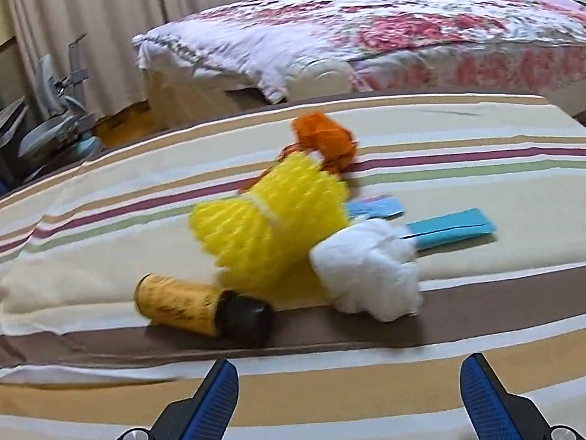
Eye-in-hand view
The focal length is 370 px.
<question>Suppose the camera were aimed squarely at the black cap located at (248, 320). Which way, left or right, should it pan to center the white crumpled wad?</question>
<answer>right</answer>
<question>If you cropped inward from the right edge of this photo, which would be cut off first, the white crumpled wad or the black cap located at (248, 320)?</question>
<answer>the white crumpled wad</answer>
